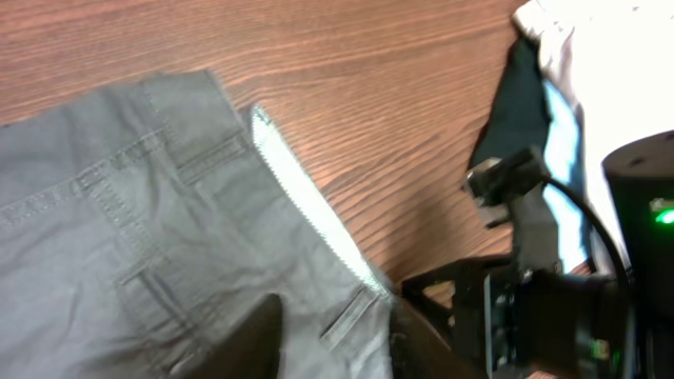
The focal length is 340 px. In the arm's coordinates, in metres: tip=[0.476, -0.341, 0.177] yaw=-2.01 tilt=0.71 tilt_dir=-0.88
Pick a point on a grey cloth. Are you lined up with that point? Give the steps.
Grey cloth: pixel (158, 227)
Where the gripper would land if it went straight down: (258, 273)
Offset right in the image ≈ -0.068 m
Offset up in the image ≈ 0.030 m
Image right, in the arm's axes = (cos(yaw), sin(yaw)) = (cos(-2.01), sin(-2.01)) = (-0.425, -0.905)
Image up, in the arm's axes = (-sin(yaw), cos(yaw)) = (0.905, -0.425)
Move = offset right · image right + offset up · image up = -0.068 · (-0.425, -0.905) + 0.030 · (0.905, -0.425) = (0.056, 0.049) m
Goal = tip + move = (0.476, -0.341) + (0.056, 0.049) = (0.532, -0.292) m
Length of the move = √(0.056² + 0.049²) = 0.074 m
Lined up (within 0.02 m)? 0.074 ≥ 0.02, so no
